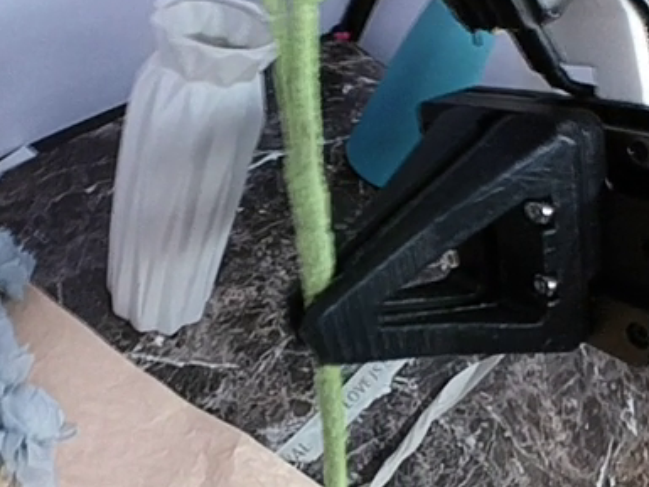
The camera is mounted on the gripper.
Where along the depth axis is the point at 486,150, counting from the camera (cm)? Estimated at 13.7 centimetres.
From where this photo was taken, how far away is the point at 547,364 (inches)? The point at 547,364 sits about 20.9 inches away.
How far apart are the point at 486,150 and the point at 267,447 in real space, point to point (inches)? Straight line: 12.4 inches.
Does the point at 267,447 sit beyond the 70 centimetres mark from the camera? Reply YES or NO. NO
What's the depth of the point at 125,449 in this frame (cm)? That's 35.6 centimetres.
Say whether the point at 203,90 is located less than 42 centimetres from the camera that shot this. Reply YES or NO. YES
